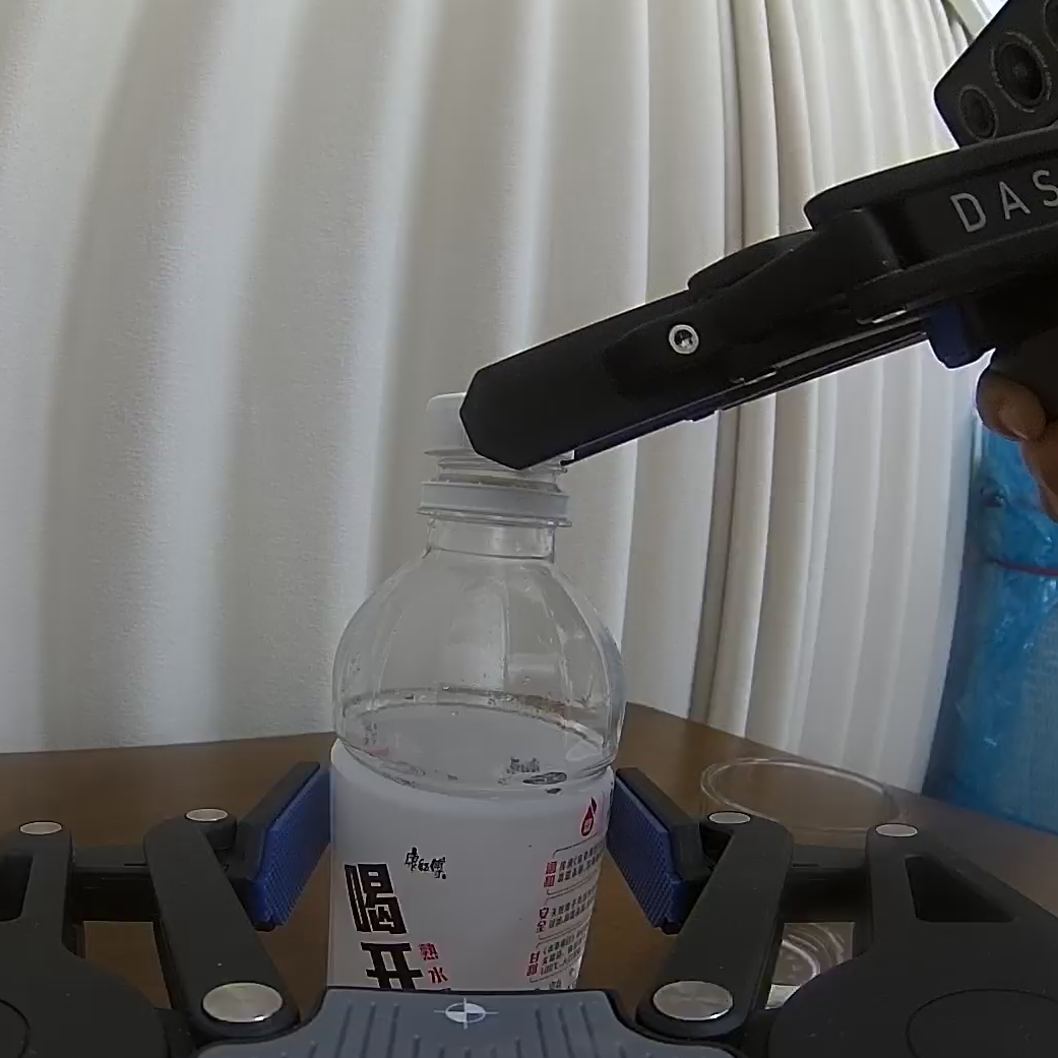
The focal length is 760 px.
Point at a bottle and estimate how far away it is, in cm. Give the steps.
Location: (475, 680)
Edge pixels: (333, 689), (623, 696)
Size in the image = sqrt((623 - 333)^2 + (696 - 689)^2) = 290 px
Real size: about 5.3 cm
Depth = focal length * real size / size in the image = 760 * 5.3 / 290 = 13.9 cm
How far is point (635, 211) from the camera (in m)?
0.631
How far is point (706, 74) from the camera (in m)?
0.661
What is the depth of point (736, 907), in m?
0.078
